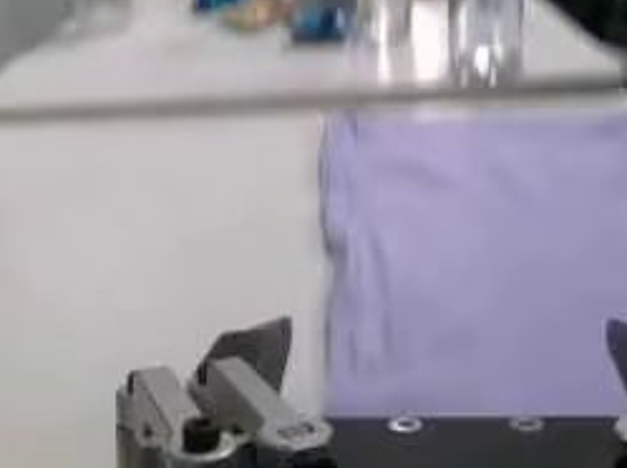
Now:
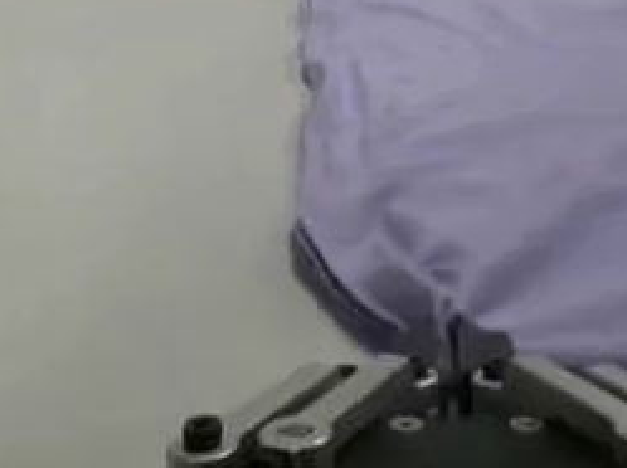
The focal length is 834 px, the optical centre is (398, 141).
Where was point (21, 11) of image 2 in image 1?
[55, 158]
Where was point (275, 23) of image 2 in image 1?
[293, 179]
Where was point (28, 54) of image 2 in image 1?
[62, 208]
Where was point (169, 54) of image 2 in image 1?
[194, 211]
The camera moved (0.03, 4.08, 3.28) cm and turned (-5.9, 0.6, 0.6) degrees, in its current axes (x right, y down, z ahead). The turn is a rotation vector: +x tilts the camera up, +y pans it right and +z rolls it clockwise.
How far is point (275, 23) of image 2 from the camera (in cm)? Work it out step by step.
Same point in image 1: (293, 179)
Lens distortion: small
Corrected for the turn = (293, 179) rotated by (5.9, -0.6, -0.6) degrees = (284, 94)
Parallax in y = 94 - 23 = 71 px
Pixels from centre = 94 - 141 = -47 px
Depth = (focal length * move down - pixels from centre * move ahead) / parallax = (834 * 4.08 - (-47) * 3.28) / 71 = (3402.72 - (-154.16)) / 71 = 3556.88 / 71 = 50.1 cm
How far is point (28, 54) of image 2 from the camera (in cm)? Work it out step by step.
Same point in image 1: (62, 208)
Lens distortion: small
Corrected for the turn = (62, 208) rotated by (5.9, -0.6, -0.6) degrees = (53, 126)
Parallax in y = 126 - 54 = 72 px
Pixels from centre = 126 - 141 = -15 px
Depth = (focal length * move down - pixels from centre * move ahead) / parallax = (834 * 4.08 - (-15) * 3.28) / 72 = (3402.72 - (-49.2)) / 72 = 3451.92 / 72 = 47.9 cm
